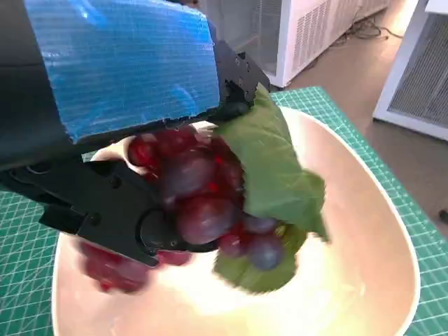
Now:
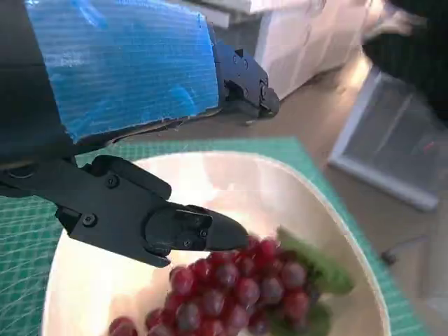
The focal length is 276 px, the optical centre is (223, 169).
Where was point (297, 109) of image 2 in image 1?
[335, 65]
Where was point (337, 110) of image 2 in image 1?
[381, 60]
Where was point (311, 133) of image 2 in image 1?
[351, 89]
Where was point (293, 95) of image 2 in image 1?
[329, 50]
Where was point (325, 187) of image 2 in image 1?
[355, 136]
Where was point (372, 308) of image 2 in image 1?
[403, 257]
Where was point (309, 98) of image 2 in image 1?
[348, 50]
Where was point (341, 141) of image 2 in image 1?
[386, 92]
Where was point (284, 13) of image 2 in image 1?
out of view
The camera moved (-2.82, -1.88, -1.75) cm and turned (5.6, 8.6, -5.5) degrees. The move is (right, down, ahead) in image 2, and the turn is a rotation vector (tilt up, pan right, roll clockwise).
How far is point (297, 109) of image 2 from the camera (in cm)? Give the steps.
In image 1: (335, 65)
Lens distortion: small
With the camera's turn undone = (335, 65) rotated by (-5.6, -8.6, 5.5) degrees = (294, 107)
Parallax in x = 294 - 297 = -3 px, too small to triangulate
Depth ≈ 228.8 cm
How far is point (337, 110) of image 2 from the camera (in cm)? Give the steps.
In image 1: (381, 60)
Lens distortion: small
With the camera's turn undone = (381, 60) rotated by (-5.6, -8.6, 5.5) degrees = (334, 109)
Parallax in x = 334 - 337 = -3 px, too small to triangulate
Depth ≈ 236.3 cm
